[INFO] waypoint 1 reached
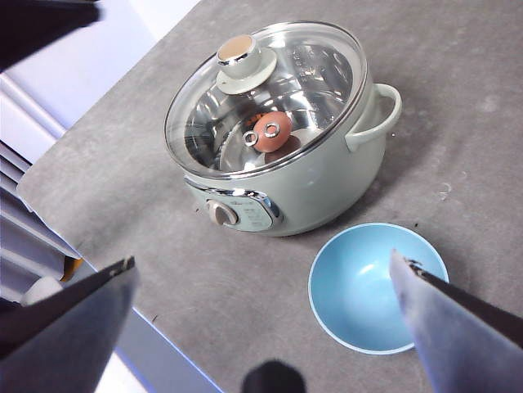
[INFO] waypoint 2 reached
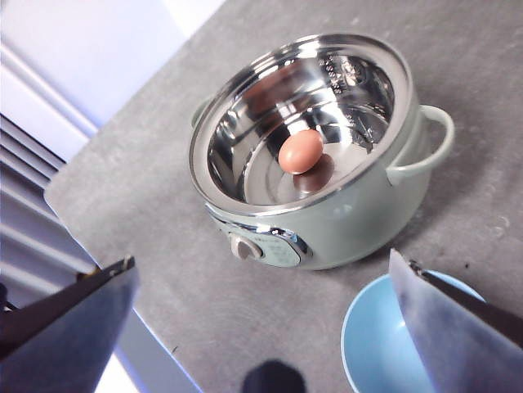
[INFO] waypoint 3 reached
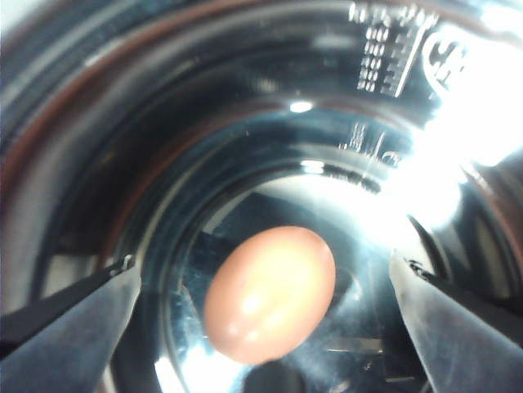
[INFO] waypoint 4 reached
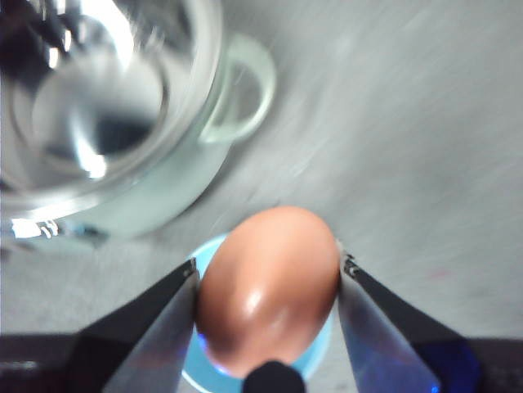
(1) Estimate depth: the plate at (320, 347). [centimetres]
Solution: The camera is 26.8 cm from the plate at (320, 347).
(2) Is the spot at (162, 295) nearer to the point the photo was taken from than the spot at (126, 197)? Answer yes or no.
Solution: Yes.
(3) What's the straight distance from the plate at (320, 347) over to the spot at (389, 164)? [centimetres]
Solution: 18.2 cm
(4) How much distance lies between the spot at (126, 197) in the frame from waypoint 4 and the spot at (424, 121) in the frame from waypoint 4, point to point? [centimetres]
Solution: Somewhere around 28.8 cm.
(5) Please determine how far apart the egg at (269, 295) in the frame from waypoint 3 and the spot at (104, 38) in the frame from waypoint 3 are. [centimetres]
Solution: Close to 9.5 cm.
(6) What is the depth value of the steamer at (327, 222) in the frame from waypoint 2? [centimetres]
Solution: 30.9 cm or so.
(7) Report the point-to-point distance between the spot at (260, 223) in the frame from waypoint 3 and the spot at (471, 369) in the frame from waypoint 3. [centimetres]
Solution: Around 12.3 cm, point to point.
